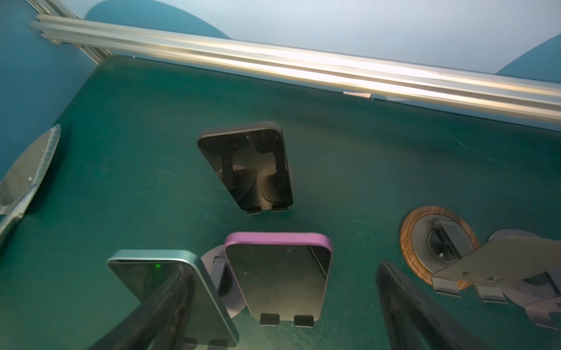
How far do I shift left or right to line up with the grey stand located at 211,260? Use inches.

3.8 inches left

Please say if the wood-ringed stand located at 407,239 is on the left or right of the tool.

right

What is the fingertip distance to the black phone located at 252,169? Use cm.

11.1 centimetres

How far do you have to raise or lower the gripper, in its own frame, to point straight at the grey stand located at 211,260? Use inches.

6.0 inches down

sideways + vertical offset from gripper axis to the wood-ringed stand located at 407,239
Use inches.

6.5 inches right, 4.4 inches down

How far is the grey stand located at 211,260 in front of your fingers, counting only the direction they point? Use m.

0.126 metres

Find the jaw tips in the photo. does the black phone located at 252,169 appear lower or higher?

higher

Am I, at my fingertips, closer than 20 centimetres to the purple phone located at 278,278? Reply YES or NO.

YES

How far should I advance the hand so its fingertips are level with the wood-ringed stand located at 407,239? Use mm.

121 millimetres

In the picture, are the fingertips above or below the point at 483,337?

above

